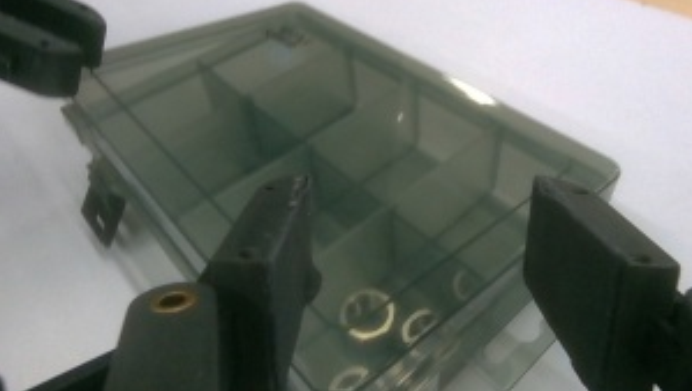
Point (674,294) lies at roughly 7 cm from the camera.
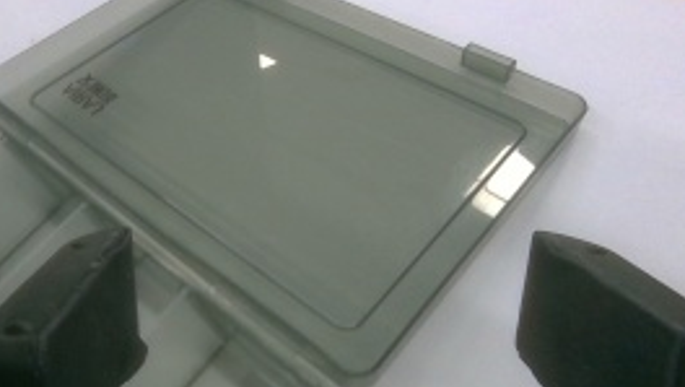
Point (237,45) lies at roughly 26 cm from the camera.
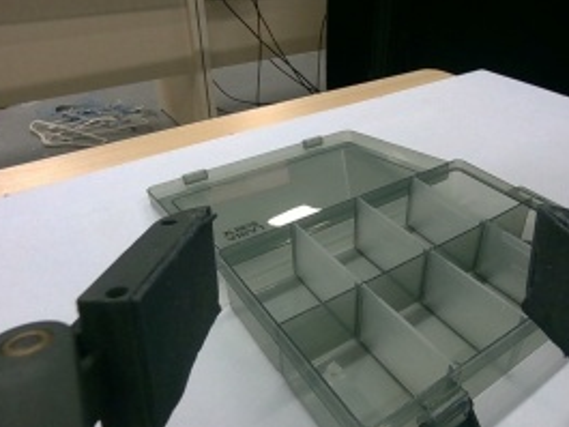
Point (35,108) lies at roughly 226 cm from the camera.
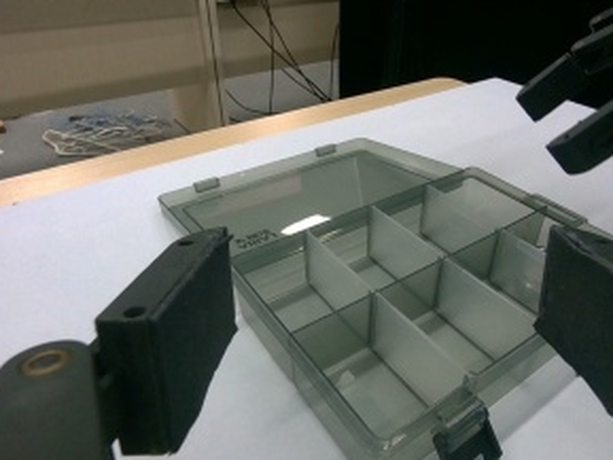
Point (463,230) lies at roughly 29 cm from the camera.
